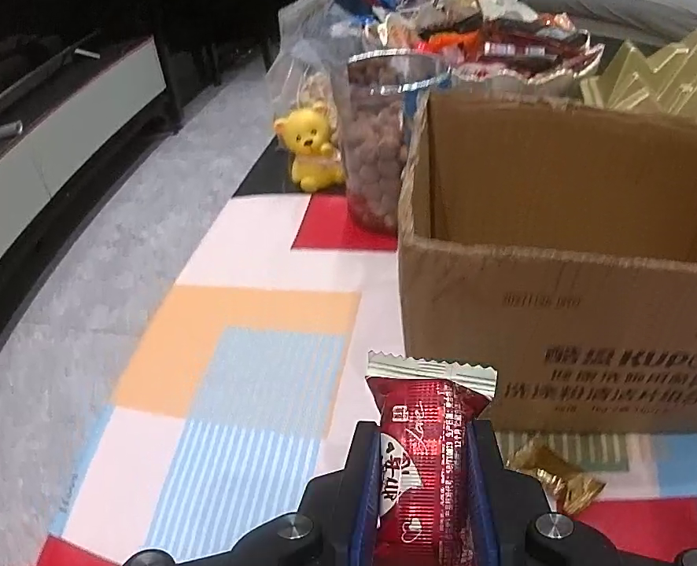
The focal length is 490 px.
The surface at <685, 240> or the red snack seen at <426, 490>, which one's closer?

the red snack seen at <426, 490>

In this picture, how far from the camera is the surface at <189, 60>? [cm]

180.9 cm

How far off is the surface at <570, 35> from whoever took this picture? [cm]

46.4 cm

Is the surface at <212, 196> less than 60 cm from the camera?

nope

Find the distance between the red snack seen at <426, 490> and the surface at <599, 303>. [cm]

12.3 cm

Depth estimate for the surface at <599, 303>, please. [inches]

7.1 in

